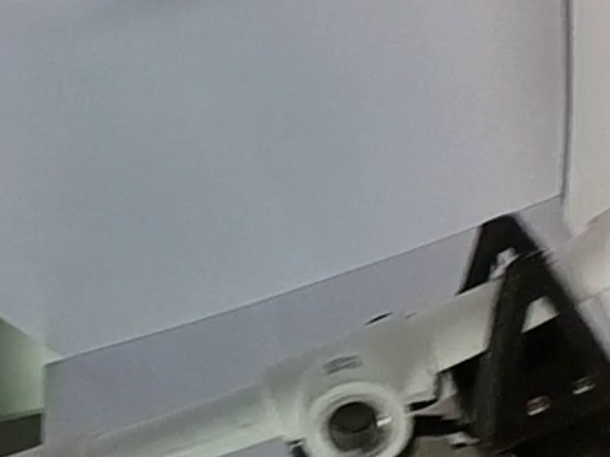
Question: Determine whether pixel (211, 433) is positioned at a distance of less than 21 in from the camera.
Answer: yes

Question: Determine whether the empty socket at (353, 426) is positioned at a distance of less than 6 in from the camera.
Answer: no

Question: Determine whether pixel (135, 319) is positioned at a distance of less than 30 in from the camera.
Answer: no

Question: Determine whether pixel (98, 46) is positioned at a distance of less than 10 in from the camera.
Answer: no

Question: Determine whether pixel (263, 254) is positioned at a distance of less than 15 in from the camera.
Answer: no

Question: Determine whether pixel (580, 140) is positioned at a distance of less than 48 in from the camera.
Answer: yes

